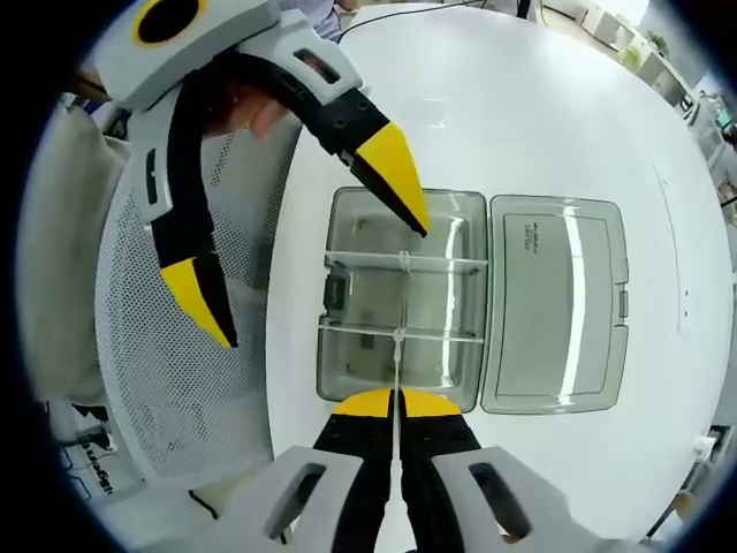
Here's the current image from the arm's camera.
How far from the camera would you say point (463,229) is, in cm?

approx. 20.9 cm

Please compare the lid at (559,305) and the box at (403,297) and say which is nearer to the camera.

the lid

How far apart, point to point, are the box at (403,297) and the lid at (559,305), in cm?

approx. 12.9 cm

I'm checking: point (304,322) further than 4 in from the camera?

yes

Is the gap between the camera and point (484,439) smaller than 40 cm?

yes

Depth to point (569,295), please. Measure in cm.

approx. 14.6 cm

